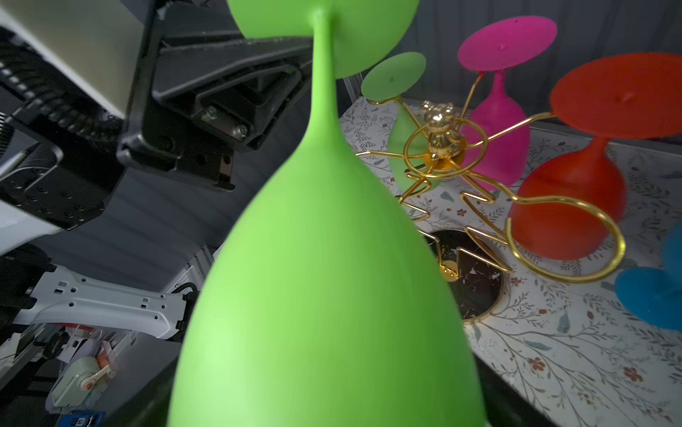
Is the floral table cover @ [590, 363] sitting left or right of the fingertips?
Right
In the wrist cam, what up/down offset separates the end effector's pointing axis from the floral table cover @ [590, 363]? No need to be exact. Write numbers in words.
Eight inches down
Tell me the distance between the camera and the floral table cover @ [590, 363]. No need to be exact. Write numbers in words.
Twelve inches
